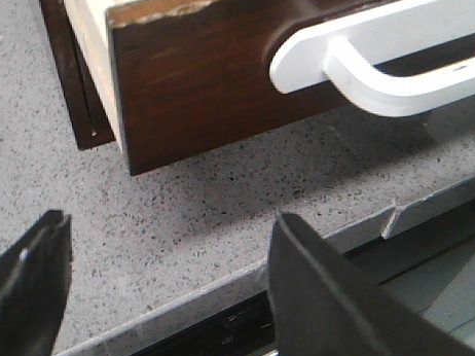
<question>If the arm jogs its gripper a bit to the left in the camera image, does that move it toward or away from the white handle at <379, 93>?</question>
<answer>Away from</answer>
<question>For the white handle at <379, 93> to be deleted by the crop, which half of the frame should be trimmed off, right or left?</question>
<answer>Right</answer>
